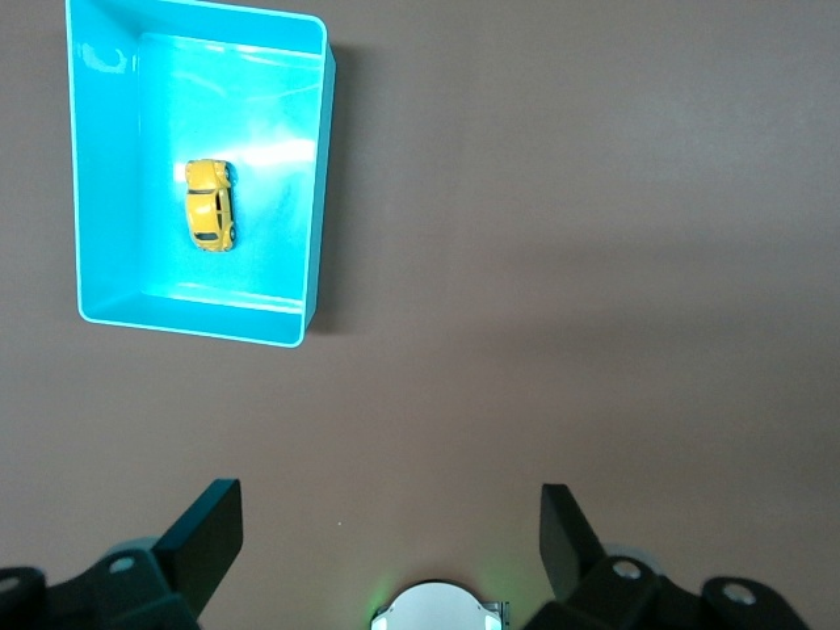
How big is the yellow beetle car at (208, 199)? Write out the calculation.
Actual size ≈ 10.4 cm
Opposite edges: (205, 159), (213, 251)
Size in the image = √((213 - 205)² + (251 - 159)²) = 92 px
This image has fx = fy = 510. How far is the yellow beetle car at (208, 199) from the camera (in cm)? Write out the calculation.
Distance from the camera = focal length · actual size / size in the image = 510 · 10.4 / 92 = 57.7 cm
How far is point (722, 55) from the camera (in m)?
0.566
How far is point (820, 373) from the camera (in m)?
0.650
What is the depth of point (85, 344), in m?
0.649
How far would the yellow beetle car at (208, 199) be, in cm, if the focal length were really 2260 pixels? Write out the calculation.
Distance from the camera = focal length · actual size / size in the image = 2260 · 10.4 / 92 = 255.5 cm
